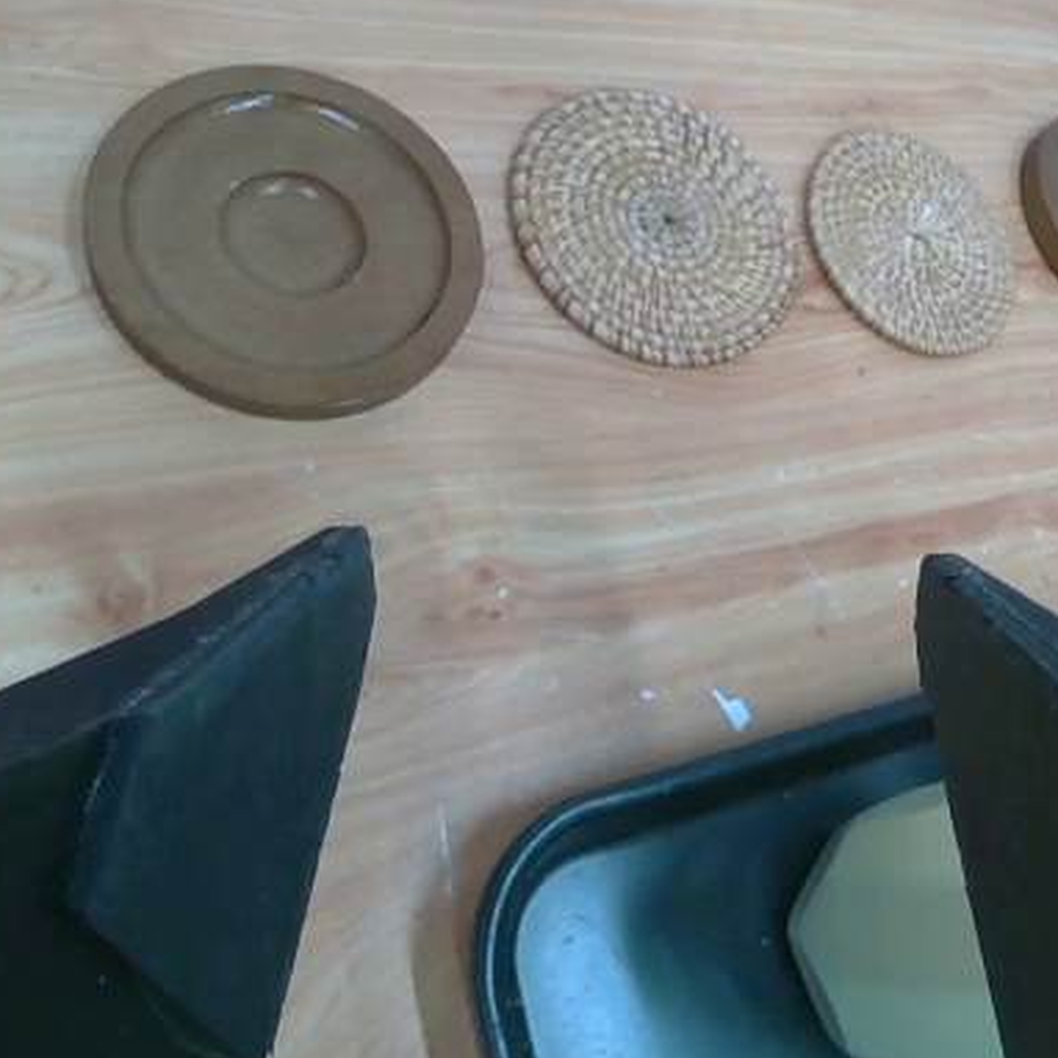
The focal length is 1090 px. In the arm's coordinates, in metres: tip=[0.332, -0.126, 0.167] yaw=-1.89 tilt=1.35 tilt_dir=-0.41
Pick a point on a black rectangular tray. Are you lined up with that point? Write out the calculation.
Black rectangular tray: at (632, 931)
Where the gripper would land if lowered vertically: (403, 742)
Offset right in the picture: about 0.067 m
Offset up in the picture: about -0.042 m
Picture right, in the arm's axes = (cos(yaw), sin(yaw)) = (cos(-1.89), sin(-1.89)) = (-0.314, -0.949)
Picture up, in the arm's axes = (-sin(yaw), cos(yaw)) = (0.949, -0.314)
Move = offset right * picture right + offset up * picture up = 0.067 * (-0.314, -0.949) + (-0.042) * (0.949, -0.314) = (-0.061, -0.050) m
Goal = tip + move = (0.332, -0.126) + (-0.061, -0.050) = (0.271, -0.176) m
Length of the move = sqrt((-0.061)^2 + (-0.050)^2) = 0.079 m
Lined up (within 0.02 m)? 0.079 >= 0.02, so no
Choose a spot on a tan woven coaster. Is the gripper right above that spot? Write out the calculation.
Tan woven coaster: at (649, 228)
Where the gripper would land if lowered vertically: (403, 742)
Offset right in the picture: about 0.060 m
Offset up in the picture: about 0.173 m
Picture right, in the arm's axes = (cos(yaw), sin(yaw)) = (cos(-1.89), sin(-1.89)) = (-0.314, -0.949)
Picture up, in the arm's axes = (-sin(yaw), cos(yaw)) = (0.949, -0.314)
Move = offset right * picture right + offset up * picture up = 0.060 * (-0.314, -0.949) + 0.173 * (0.949, -0.314) = (0.145, -0.111) m
Goal = tip + move = (0.332, -0.126) + (0.145, -0.111) = (0.477, -0.237) m
Length of the move = sqrt(0.145^2 + (-0.111)^2) = 0.183 m
Lined up (within 0.02 m)? 0.183 >= 0.02, so no
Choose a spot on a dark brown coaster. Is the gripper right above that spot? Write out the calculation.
Dark brown coaster: at (281, 228)
Where the gripper would land if lowered vertically: (403, 742)
Offset right in the picture: about -0.055 m
Offset up in the picture: about 0.137 m
Picture right, in the arm's axes = (cos(yaw), sin(yaw)) = (cos(-1.89), sin(-1.89)) = (-0.314, -0.949)
Picture up, in the arm's axes = (-sin(yaw), cos(yaw)) = (0.949, -0.314)
Move = offset right * picture right + offset up * picture up = -0.055 * (-0.314, -0.949) + 0.137 * (0.949, -0.314) = (0.147, 0.009) m
Goal = tip + move = (0.332, -0.126) + (0.147, 0.009) = (0.479, -0.117) m
Length of the move = sqrt(0.147^2 + 0.009^2) = 0.147 m
Lined up (within 0.02 m)? 0.147 >= 0.02, so no
